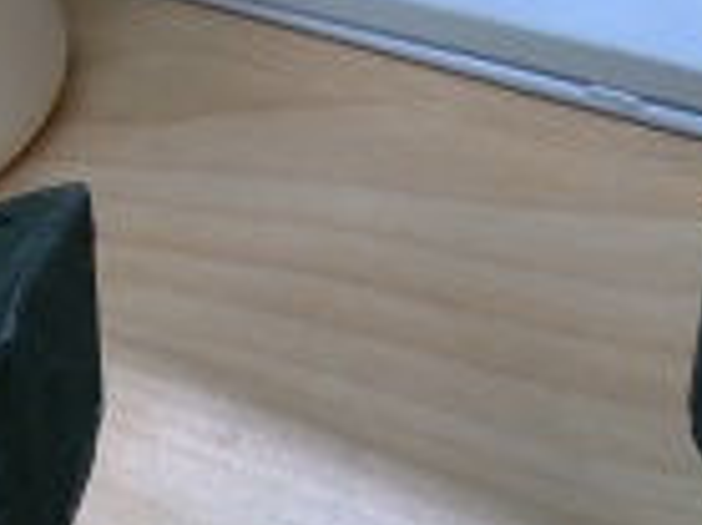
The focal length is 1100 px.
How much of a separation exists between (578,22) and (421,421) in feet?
0.267

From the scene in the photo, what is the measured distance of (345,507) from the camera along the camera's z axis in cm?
16.3

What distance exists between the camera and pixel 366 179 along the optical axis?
8.05 inches

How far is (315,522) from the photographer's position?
162 mm

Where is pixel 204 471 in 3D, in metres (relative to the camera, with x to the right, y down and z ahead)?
(-0.023, 0.032, 0.169)

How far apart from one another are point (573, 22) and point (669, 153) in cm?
3.0

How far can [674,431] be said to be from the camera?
165 millimetres

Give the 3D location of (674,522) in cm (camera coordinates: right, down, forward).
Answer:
(4.5, 3.6, 15.6)

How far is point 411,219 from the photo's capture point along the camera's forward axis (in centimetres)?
19.7

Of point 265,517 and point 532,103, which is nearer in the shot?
point 265,517

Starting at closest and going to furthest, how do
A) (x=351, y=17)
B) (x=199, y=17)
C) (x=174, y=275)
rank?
(x=174, y=275), (x=351, y=17), (x=199, y=17)

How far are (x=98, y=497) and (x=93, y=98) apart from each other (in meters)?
0.094

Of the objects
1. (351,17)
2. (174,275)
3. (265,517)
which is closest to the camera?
(265,517)

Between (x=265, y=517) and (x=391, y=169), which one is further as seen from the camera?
(x=391, y=169)

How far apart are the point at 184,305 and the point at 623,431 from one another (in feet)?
0.248

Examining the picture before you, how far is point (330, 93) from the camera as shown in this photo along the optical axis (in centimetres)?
22.1

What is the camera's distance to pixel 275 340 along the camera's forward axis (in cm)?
18.3

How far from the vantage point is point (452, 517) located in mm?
160

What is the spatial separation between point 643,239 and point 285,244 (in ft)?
0.203

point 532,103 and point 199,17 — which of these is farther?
point 199,17

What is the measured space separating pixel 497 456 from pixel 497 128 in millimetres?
70

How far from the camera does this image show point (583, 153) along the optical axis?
20.3 centimetres

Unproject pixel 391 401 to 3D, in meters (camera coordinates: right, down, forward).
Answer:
(0.006, 0.022, 0.174)
